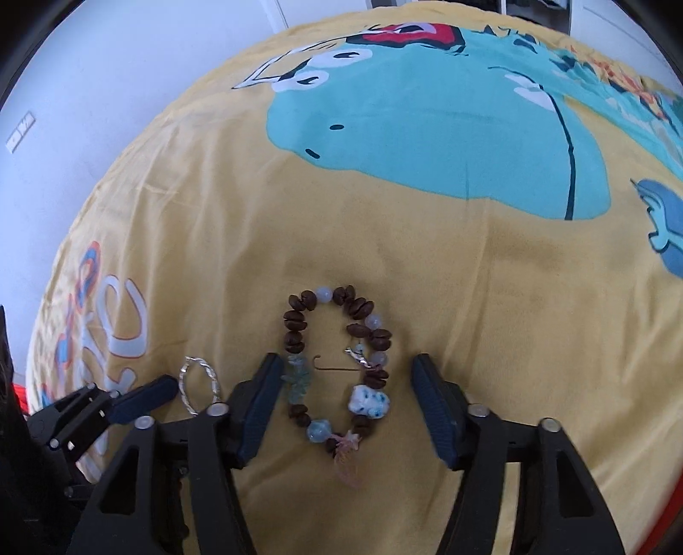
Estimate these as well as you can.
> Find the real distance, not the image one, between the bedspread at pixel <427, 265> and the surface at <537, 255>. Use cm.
about 5.7 cm
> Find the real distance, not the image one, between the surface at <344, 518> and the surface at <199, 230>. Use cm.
about 19.4 cm
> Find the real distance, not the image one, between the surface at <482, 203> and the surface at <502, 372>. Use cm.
about 8.4 cm
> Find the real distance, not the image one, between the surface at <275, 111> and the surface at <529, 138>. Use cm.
about 22.2 cm
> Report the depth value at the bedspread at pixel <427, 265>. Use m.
about 0.114 m
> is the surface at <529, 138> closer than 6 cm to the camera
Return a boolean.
false
